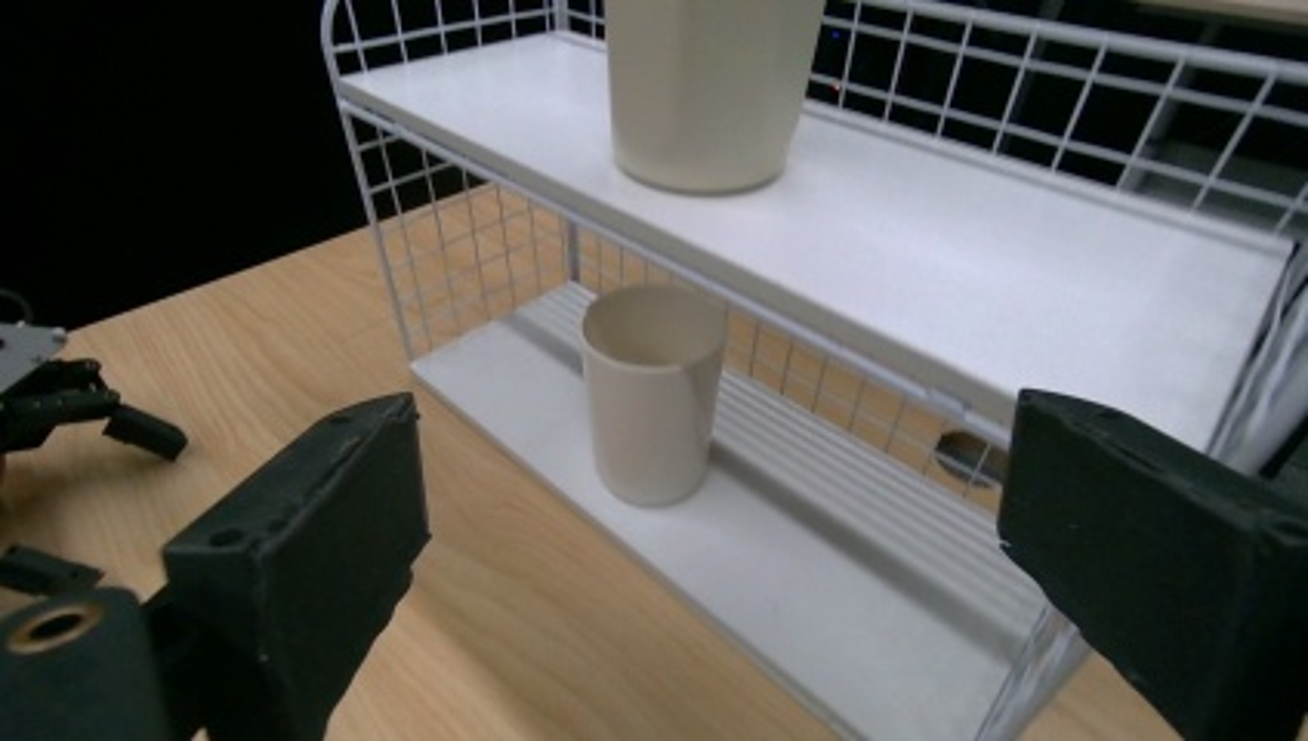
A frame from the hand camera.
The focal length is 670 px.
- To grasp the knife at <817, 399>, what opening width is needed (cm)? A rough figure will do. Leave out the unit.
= no knife visible
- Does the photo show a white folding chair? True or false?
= false
